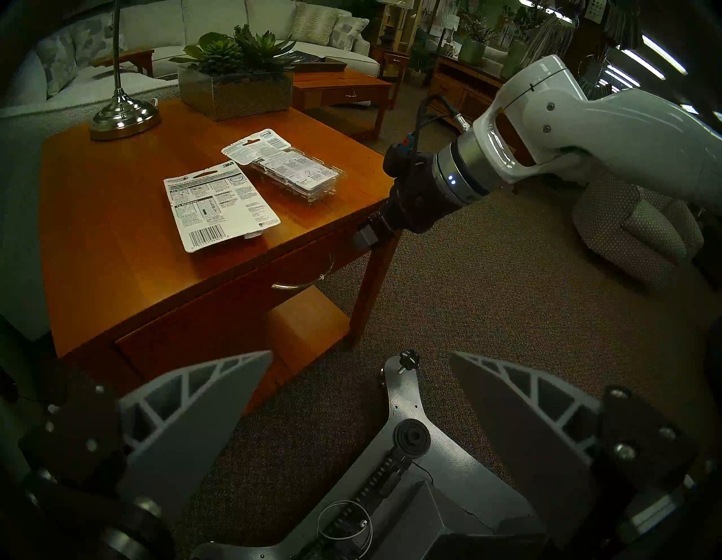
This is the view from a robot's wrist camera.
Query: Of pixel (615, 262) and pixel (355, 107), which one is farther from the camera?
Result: pixel (355, 107)
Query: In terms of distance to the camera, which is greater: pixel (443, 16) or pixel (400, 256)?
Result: pixel (443, 16)
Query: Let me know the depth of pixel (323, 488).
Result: 2.1 feet
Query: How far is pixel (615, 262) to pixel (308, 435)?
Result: 6.7 feet
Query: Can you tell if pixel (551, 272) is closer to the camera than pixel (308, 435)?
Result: no
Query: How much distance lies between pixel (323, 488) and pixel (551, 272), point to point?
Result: 5.2 feet
